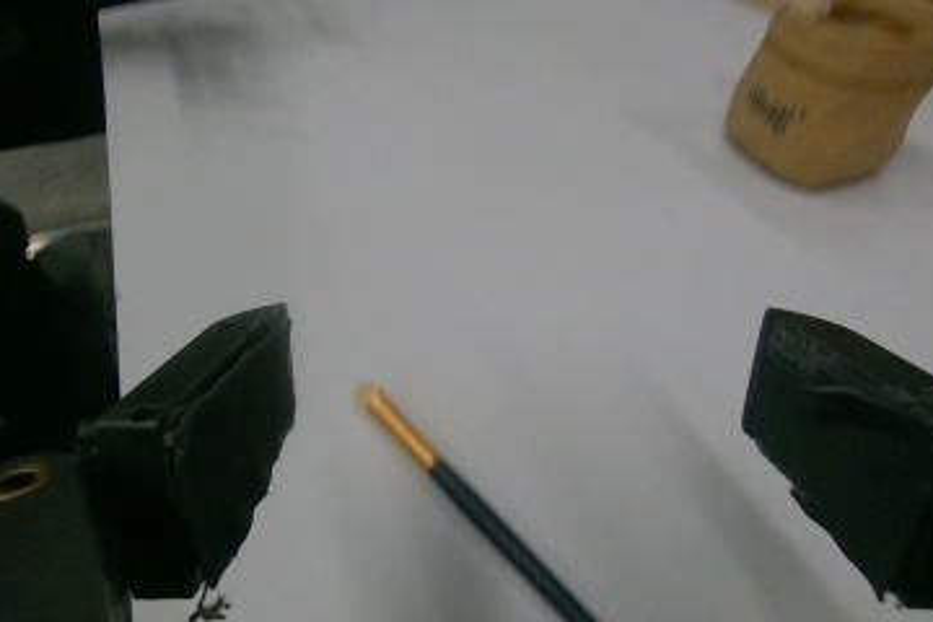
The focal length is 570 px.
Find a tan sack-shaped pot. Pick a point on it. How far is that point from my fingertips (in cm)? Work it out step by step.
Where the fingertips would meet: at (507, 343), depth ~ 11.2 cm
Tan sack-shaped pot: at (838, 99), depth ~ 25.7 cm
Ahead = object depth - fingertip depth = 25.7 - 11.2 = 14.5 cm
Right of the fingertips ~ 16.4 cm
Down from the fingertips ~ -10.3 cm
Total distance = sqrt(ahead**2 + right**2 + down**2) = sqrt(14.5**2 + 16.4**2 + (-10.3)**2) = 24.2 cm
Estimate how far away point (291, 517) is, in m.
0.182
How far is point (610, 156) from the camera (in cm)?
32.1
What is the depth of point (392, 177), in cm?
31.4
